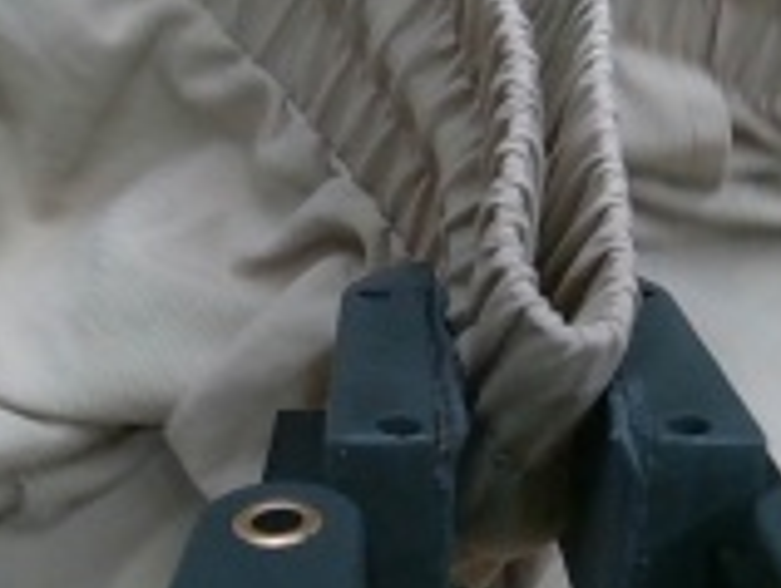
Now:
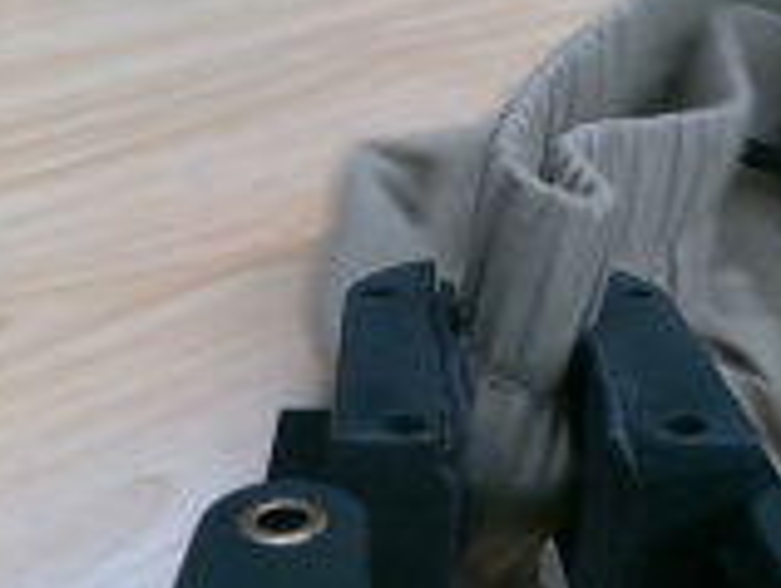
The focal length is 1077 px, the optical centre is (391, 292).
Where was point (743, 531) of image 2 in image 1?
on the gripper
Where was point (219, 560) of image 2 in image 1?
on the gripper
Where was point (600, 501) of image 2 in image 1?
on the gripper
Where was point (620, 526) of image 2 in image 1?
on the gripper
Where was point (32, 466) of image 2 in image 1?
out of view
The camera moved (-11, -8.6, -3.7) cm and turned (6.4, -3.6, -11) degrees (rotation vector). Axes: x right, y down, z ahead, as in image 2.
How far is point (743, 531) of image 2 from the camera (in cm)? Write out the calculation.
In image 1: it moves with the camera, so can't triangulate
Depth ≈ 7.5 cm
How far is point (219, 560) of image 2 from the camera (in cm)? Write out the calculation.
In image 1: it moves with the camera, so can't triangulate
Depth ≈ 6.8 cm
